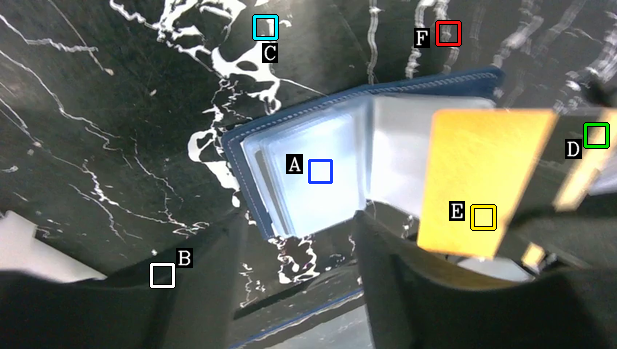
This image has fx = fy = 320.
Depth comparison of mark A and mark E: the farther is mark A.
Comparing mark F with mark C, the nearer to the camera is mark C.
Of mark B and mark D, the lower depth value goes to mark B.
